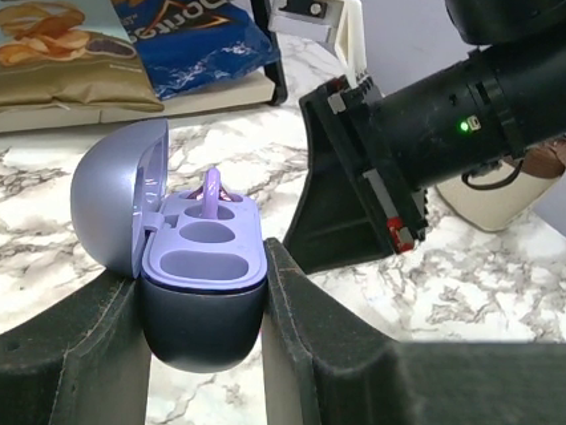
[request] Where along the depth axis is the surface at (509, 146), counting from the camera?
[reply] 264mm or so.
[request] Where along the depth axis is the surface at (87, 231), counting from the camera?
[reply] 100mm or so.
[request] Where along the depth axis is the surface at (362, 324), counting from the camera?
[reply] 89mm or so.
[request] Where along the depth axis is the surface at (427, 5), counting from the camera?
[reply] 814mm or so.
[request] Where along the depth axis is the surface at (277, 266), counting from the camera?
[reply] 120mm or so.
